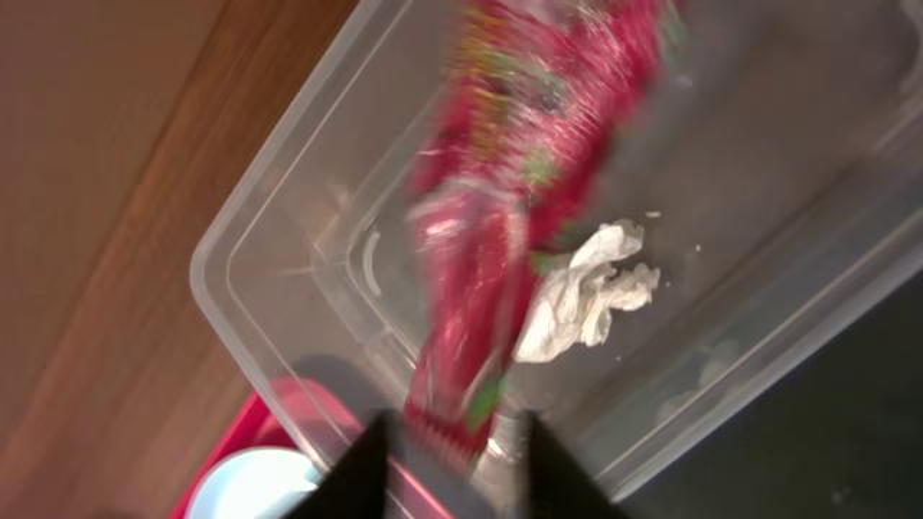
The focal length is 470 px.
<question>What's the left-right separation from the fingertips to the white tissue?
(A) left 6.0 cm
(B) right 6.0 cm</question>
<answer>(B)</answer>
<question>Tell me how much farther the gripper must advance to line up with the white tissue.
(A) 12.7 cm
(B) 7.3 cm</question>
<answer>(A)</answer>
